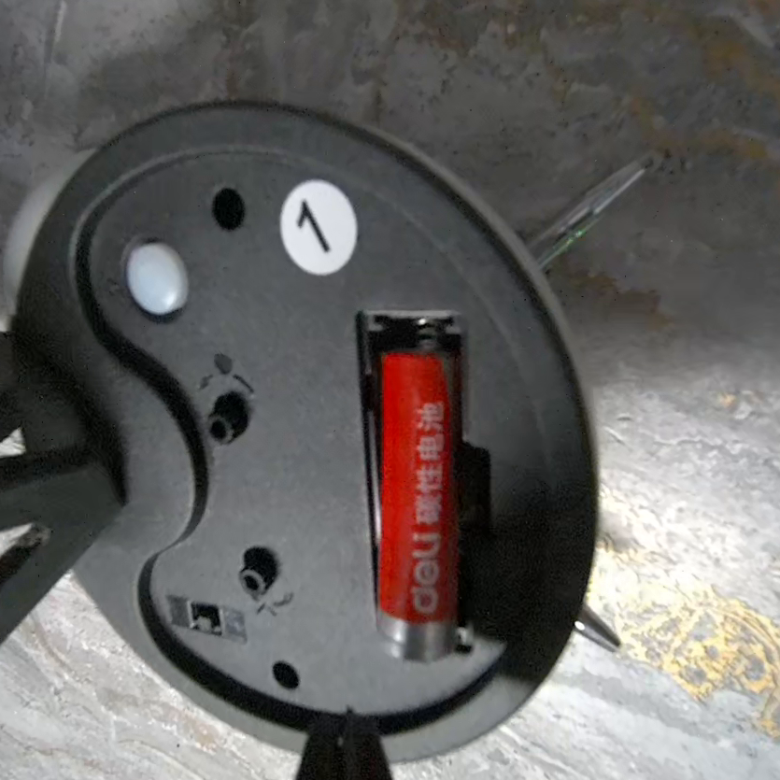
What size is the battery along its longest edge? Round it.
Answer:
5 cm.
What's the range from the camera to the battery? Round it.
Answer:
9 cm.
